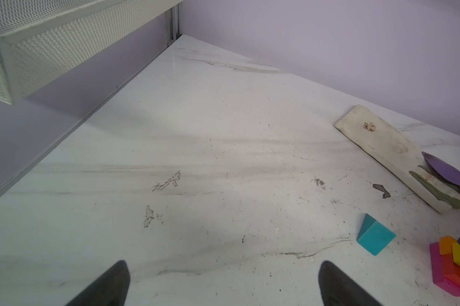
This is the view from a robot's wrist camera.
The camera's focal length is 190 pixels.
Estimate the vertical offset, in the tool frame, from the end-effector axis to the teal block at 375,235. In the end effector's frame, the vertical correction needed to align with the teal block at 375,235 is 12.0 cm down.
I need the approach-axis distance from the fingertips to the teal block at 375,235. It's 13.7 cm.
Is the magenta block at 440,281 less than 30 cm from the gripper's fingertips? no
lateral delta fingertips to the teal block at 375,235 Roughly 21.8 cm right for the teal block at 375,235.
